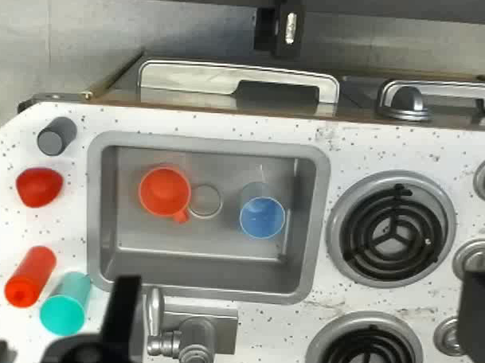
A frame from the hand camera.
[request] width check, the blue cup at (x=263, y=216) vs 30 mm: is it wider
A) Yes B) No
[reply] A)
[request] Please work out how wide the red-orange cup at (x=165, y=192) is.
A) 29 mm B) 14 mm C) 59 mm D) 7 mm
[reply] C)
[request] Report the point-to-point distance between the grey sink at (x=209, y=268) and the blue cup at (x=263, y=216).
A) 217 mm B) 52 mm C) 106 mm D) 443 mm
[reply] C)
